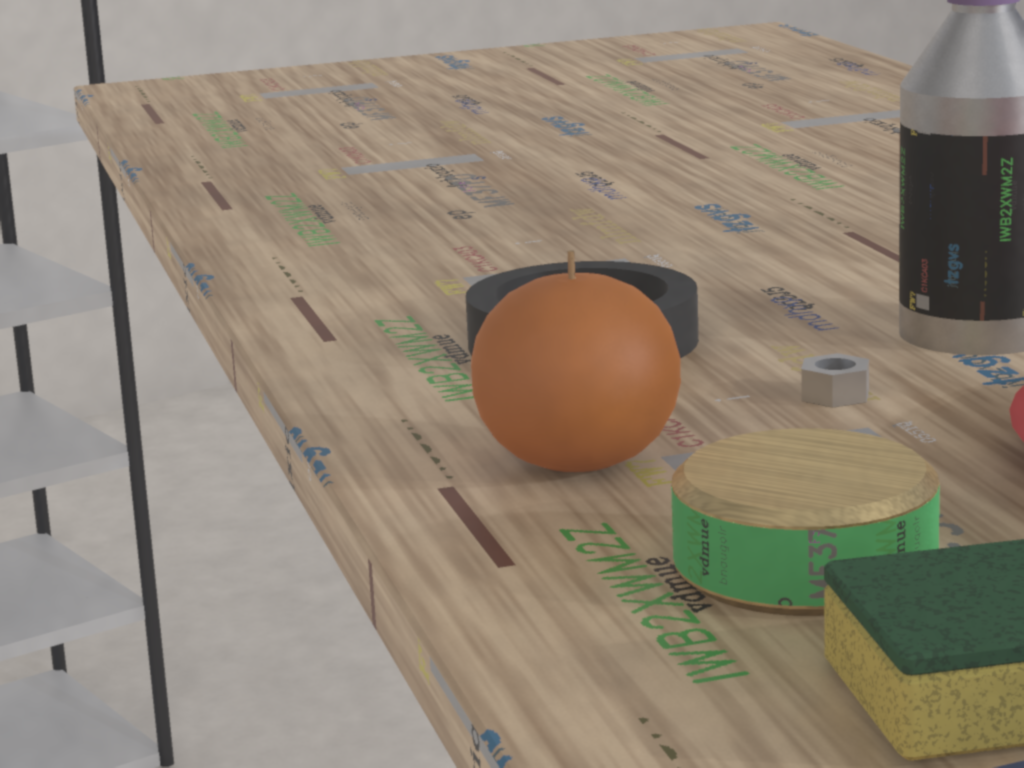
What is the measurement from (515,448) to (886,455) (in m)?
0.148

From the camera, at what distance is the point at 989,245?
928mm

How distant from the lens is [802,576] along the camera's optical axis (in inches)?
26.95

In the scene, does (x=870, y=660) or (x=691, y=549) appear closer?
(x=870, y=660)

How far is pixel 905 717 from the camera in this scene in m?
0.590

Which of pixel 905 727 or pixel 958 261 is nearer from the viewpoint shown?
pixel 905 727

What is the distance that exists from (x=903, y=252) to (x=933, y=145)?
5.4cm

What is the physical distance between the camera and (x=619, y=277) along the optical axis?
101.3 centimetres

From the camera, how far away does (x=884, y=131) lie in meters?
1.399

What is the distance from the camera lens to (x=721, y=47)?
5.698 feet

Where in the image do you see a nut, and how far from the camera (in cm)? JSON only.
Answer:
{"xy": [835, 380], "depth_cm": 88.2}

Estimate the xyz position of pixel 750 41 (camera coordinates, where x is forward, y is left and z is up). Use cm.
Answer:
(175.8, -18.7, 26.8)

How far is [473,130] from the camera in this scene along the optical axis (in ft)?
4.802

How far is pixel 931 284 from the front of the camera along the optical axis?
94.4cm

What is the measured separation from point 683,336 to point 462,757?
1.117 ft

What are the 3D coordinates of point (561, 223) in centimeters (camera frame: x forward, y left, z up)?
(120.4, -2.7, 8.6)

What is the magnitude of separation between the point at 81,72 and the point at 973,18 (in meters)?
2.651

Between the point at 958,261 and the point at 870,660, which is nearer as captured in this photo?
the point at 870,660
